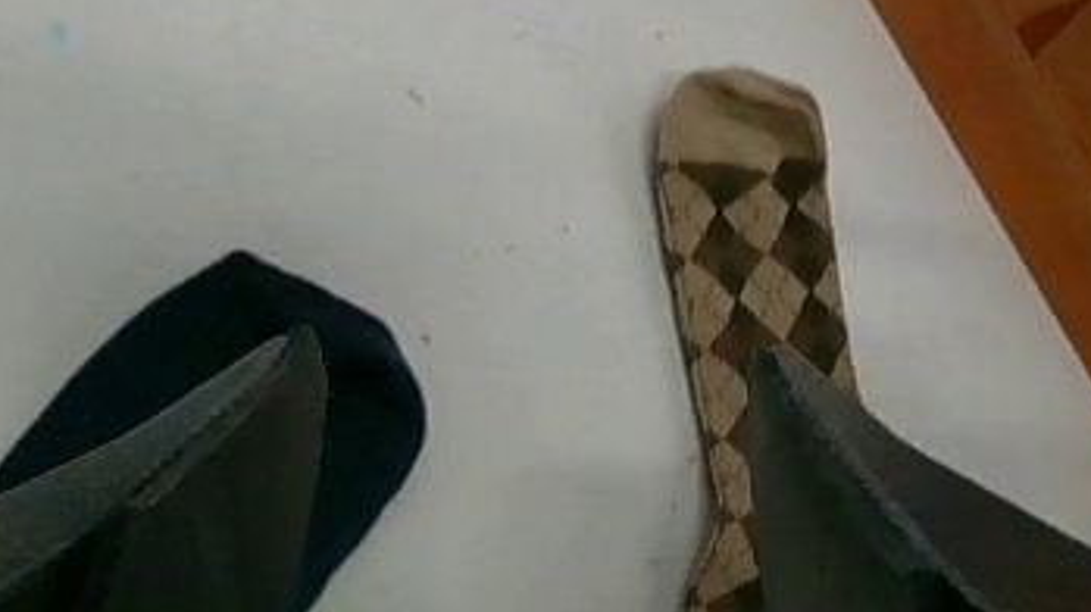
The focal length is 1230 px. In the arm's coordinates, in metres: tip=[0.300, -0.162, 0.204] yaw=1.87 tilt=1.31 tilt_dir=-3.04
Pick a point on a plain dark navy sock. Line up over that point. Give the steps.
Plain dark navy sock: pixel (242, 301)
Where the gripper would land: (91, 517)
Offset right in the image ~ 0.023 m
Offset up in the image ~ 0.053 m
Image right, in the arm's axes = (cos(yaw), sin(yaw)) = (cos(1.87), sin(1.87)) = (-0.295, 0.956)
Image up, in the arm's axes = (-sin(yaw), cos(yaw)) = (-0.956, -0.295)
Move = offset right * image right + offset up * image up = 0.023 * (-0.295, 0.956) + 0.053 * (-0.956, -0.295) = (-0.057, 0.006) m
Goal = tip + move = (0.300, -0.162) + (-0.057, 0.006) = (0.243, -0.156) m
Length of the move = sqrt((-0.057)**2 + 0.006**2) = 0.057 m
Lined up already (within 0.02 m)? 0.057 >= 0.02, so no
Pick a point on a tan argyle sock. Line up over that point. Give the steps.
Tan argyle sock: pixel (742, 160)
Where the gripper would land: (91, 517)
Offset right in the image ~ 0.196 m
Offset up in the image ~ 0.139 m
Image right, in the arm's axes = (cos(yaw), sin(yaw)) = (cos(1.87), sin(1.87)) = (-0.295, 0.956)
Image up, in the arm's axes = (-sin(yaw), cos(yaw)) = (-0.956, -0.295)
Move = offset right * image right + offset up * image up = 0.196 * (-0.295, 0.956) + 0.139 * (-0.956, -0.295) = (-0.191, 0.146) m
Goal = tip + move = (0.300, -0.162) + (-0.191, 0.146) = (0.109, -0.016) m
Length of the move = sqrt((-0.191)**2 + 0.146**2) = 0.240 m
Lined up already (within 0.02 m)? 0.240 >= 0.02, so no
